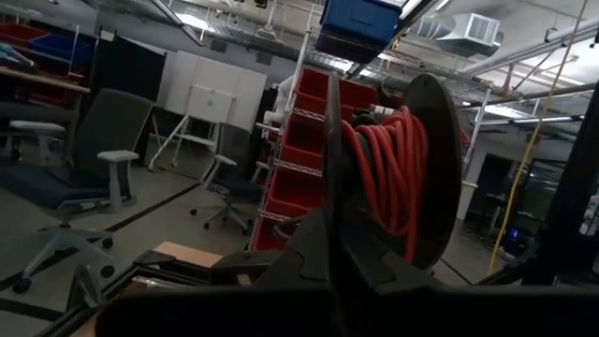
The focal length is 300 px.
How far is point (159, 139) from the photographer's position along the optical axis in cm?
491.3

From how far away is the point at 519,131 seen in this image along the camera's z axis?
492.0cm

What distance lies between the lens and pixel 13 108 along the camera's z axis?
258.4 centimetres

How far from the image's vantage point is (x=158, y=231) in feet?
8.347

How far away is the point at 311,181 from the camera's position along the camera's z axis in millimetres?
1968

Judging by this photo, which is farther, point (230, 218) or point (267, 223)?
point (230, 218)

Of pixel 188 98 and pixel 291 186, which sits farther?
pixel 188 98

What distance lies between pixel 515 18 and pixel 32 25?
6.039m

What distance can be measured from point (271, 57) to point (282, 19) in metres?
0.884

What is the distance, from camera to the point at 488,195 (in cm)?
519.0

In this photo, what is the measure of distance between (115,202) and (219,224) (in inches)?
57.40

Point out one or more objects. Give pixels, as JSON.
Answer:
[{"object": "spool", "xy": [333, 178]}, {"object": "red cord", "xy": [388, 173]}]

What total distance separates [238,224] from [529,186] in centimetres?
480.9

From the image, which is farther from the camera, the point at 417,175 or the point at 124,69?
the point at 124,69

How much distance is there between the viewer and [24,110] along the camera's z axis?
8.676 ft

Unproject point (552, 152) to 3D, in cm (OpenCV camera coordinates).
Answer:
(398.5, -30.1, 474.2)

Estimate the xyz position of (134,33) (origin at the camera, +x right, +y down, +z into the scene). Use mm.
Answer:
(-2760, -2278, 4948)

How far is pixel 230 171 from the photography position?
309.9 centimetres
